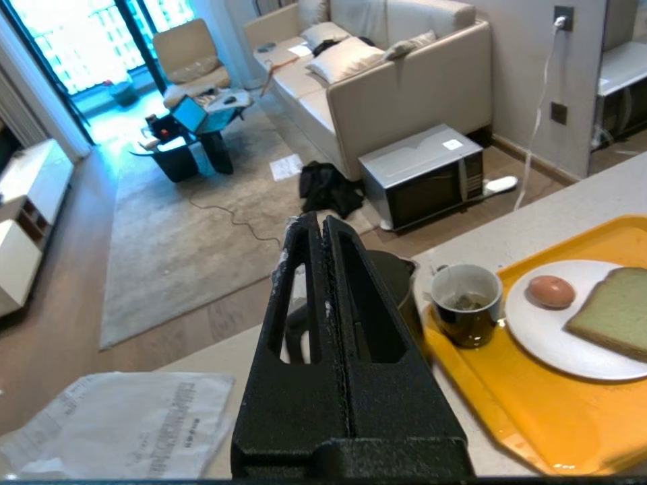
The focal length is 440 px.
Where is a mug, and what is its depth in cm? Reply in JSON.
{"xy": [466, 285], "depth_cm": 61.5}
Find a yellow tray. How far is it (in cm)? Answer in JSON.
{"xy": [580, 426], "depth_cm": 49.8}
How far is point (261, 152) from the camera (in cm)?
328.8
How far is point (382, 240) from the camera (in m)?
2.074
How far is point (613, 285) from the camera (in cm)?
58.9
